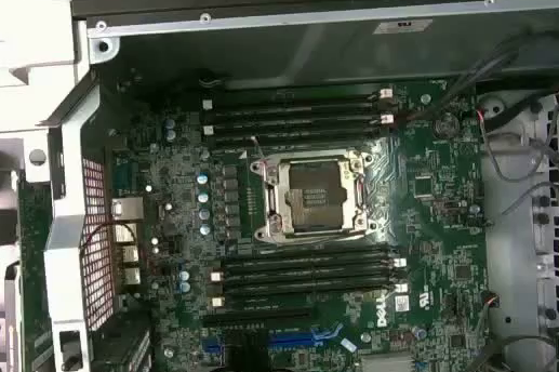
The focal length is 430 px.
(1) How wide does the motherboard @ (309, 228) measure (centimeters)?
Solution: 29.9
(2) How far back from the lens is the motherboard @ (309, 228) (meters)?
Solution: 0.352
